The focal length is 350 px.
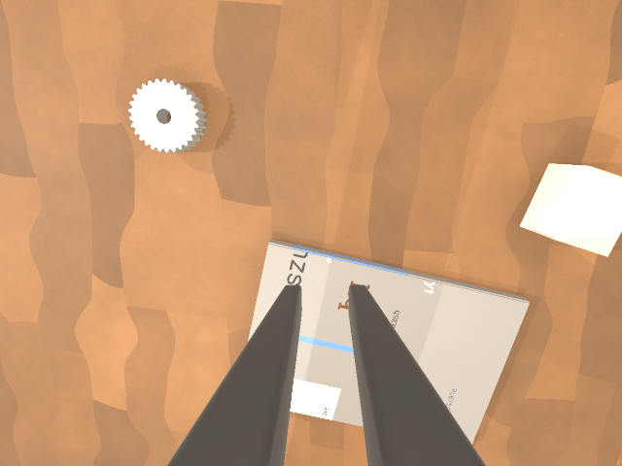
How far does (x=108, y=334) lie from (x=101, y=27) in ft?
0.658

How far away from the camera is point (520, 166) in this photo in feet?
0.724

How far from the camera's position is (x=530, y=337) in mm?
247

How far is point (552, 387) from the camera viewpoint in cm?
25.6

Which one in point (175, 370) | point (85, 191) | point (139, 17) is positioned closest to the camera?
point (139, 17)

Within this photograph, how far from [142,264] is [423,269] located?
0.190m

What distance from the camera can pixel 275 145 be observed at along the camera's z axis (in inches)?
8.70

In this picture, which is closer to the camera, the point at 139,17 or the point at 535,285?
the point at 139,17

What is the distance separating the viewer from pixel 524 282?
23.8 centimetres

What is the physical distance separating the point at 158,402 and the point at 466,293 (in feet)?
0.775

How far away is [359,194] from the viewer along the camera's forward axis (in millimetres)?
227

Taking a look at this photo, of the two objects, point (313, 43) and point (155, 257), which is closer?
point (313, 43)

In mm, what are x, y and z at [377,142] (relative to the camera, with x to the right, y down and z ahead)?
(41, -56, 219)

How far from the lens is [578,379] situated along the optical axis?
0.834ft

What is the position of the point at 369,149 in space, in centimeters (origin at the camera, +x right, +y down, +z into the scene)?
(3.7, -5.2, 22.0)

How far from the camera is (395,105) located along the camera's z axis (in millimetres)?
214

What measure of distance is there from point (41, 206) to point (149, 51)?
0.406 ft
